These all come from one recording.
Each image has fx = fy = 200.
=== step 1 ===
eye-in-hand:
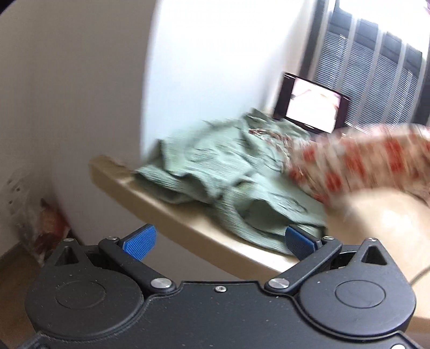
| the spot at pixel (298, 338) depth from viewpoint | 4 cm |
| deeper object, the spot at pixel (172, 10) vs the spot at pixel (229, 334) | the spot at pixel (172, 10) |
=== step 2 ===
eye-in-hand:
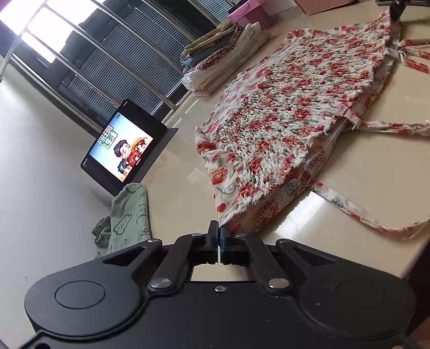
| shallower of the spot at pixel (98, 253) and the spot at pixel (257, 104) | the spot at pixel (257, 104) |
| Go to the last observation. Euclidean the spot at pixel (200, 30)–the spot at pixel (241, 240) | 93 cm |
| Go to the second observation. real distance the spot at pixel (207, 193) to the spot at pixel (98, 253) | 37 cm |
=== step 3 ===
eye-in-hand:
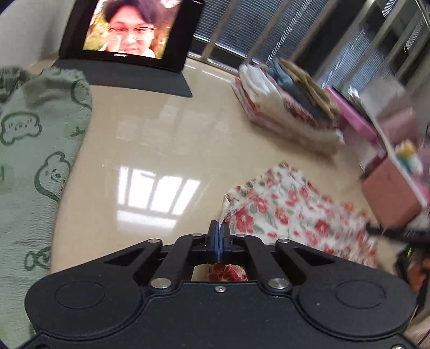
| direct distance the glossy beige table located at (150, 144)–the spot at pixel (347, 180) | 48 cm |
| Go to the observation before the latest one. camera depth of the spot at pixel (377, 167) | 11 cm |
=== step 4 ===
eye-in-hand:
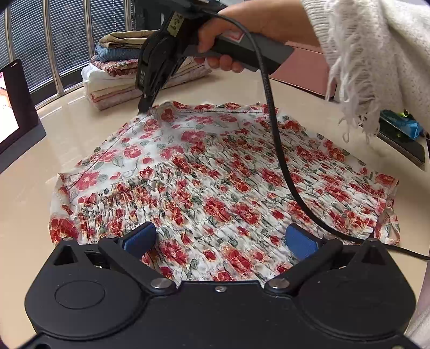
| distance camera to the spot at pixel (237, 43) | 16 cm |
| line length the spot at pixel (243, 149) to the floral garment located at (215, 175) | 5 cm |
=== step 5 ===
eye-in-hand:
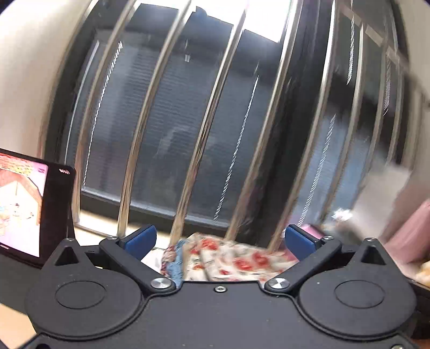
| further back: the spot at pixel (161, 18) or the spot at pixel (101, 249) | the spot at pixel (161, 18) |
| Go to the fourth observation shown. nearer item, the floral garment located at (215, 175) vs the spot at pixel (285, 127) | the floral garment located at (215, 175) |
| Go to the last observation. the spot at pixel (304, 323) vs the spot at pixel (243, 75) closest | the spot at pixel (304, 323) |
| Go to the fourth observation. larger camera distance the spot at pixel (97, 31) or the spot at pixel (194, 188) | the spot at pixel (97, 31) |
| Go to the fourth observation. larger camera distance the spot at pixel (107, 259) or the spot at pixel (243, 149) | the spot at pixel (243, 149) |
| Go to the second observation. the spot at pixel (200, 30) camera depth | 72 cm |
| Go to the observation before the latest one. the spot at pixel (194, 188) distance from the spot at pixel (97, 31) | 63 cm |
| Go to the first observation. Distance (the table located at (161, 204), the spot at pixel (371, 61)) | 99 cm |
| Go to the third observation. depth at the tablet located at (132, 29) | 30 cm |
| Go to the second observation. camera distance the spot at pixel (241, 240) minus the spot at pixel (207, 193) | -14 cm |
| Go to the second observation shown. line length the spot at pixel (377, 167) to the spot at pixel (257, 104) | 18 cm |
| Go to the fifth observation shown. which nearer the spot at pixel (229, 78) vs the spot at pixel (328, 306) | the spot at pixel (328, 306) |
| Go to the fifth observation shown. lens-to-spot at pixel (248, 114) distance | 49 cm |
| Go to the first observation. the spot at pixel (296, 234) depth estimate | 12 cm |
